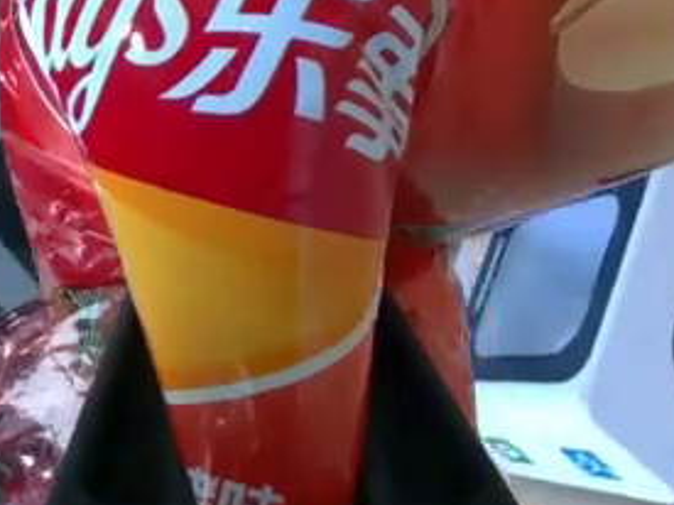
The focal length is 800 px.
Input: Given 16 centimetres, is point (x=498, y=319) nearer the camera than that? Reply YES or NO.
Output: NO
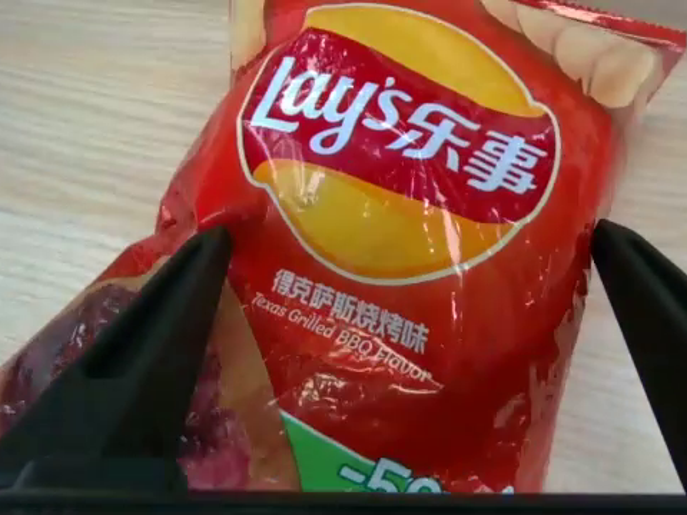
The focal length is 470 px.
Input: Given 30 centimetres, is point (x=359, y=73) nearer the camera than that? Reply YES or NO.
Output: YES
